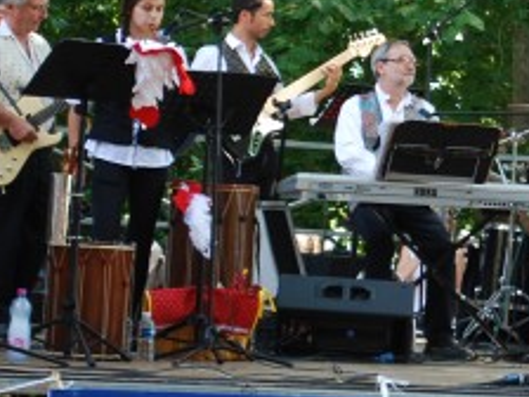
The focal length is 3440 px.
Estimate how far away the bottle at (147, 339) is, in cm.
1460.0
